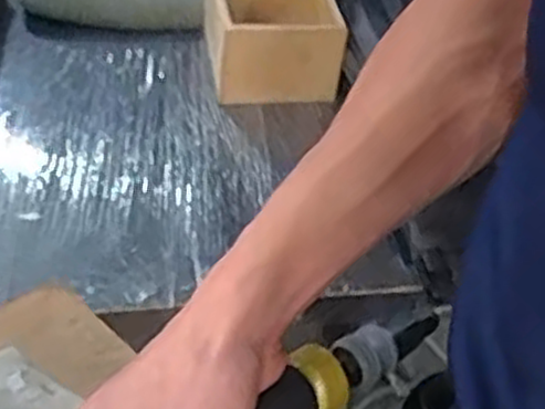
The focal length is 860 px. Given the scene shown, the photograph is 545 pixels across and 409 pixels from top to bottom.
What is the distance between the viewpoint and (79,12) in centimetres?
155.0

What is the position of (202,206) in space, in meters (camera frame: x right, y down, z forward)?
(-0.098, 0.002, 1.207)

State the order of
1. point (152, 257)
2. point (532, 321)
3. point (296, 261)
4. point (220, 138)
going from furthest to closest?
point (220, 138)
point (152, 257)
point (296, 261)
point (532, 321)

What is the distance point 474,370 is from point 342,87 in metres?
1.043

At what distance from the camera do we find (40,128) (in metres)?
1.290

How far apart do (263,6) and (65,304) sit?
80.2 cm

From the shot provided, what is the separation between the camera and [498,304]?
37.2cm

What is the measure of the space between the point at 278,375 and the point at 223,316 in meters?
0.050

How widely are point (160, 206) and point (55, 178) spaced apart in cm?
15.8

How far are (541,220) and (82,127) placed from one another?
1.055m

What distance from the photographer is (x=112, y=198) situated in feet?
3.948

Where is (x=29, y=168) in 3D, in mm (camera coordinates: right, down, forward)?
(-346, -51, 1230)

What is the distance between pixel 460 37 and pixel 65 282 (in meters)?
0.790

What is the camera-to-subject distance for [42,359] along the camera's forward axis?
0.625 meters

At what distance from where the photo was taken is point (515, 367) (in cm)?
35.2

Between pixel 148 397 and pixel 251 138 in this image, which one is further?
pixel 251 138

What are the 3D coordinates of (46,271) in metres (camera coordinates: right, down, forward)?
(-0.288, 0.086, 1.102)

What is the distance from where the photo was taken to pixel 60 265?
3.644 feet

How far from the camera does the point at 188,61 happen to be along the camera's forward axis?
1.432 m

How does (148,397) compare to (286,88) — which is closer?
(148,397)

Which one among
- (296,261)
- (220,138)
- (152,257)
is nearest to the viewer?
(296,261)

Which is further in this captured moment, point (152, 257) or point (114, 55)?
point (114, 55)

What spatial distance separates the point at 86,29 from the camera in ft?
4.978
